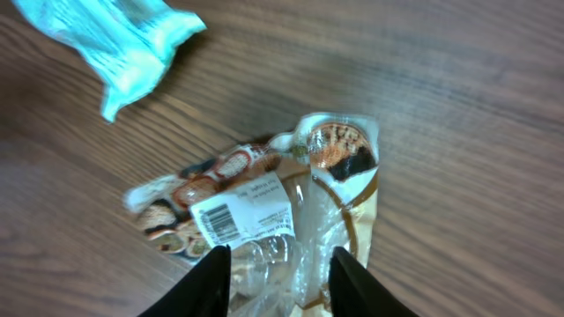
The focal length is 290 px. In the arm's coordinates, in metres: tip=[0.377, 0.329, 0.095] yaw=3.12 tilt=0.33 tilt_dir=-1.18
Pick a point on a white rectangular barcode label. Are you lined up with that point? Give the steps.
White rectangular barcode label: at (242, 218)
Where the gripper would land: (295, 205)
Error right in the picture ~ -0.027 m
Error up in the picture ~ -0.006 m
Picture right, in the arm's axes = (cos(yaw), sin(yaw)) = (cos(3.12), sin(3.12)) = (-1.000, 0.022)
Picture up, in the arm's axes = (-sin(yaw), cos(yaw)) = (-0.022, -1.000)
Move = error right * picture right + error up * picture up = -0.027 * (-1.000, 0.022) + (-0.006) * (-0.022, -1.000) = (0.027, 0.005) m
Target = tip + move = (0.377, 0.329) + (0.027, 0.005) = (0.404, 0.334) m
Distance to move = sqrt(0.027**2 + 0.005**2) = 0.027 m
Lined up (within 0.02 m)? 0.027 >= 0.02, so no
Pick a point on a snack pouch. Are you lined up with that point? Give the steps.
Snack pouch: at (328, 158)
Where the gripper would land: (295, 205)
Error right in the picture ~ 0.017 m
Error up in the picture ~ 0.024 m
Picture right, in the arm's axes = (cos(yaw), sin(yaw)) = (cos(3.12), sin(3.12)) = (-1.000, 0.022)
Picture up, in the arm's axes = (-sin(yaw), cos(yaw)) = (-0.022, -1.000)
Move = error right * picture right + error up * picture up = 0.017 * (-1.000, 0.022) + 0.024 * (-0.022, -1.000) = (-0.018, -0.024) m
Target = tip + move = (0.377, 0.329) + (-0.018, -0.024) = (0.359, 0.305) m
Distance to move = sqrt((-0.018)**2 + (-0.024)**2) = 0.030 m
Lined up (within 0.02 m)? 0.030 >= 0.02, so no
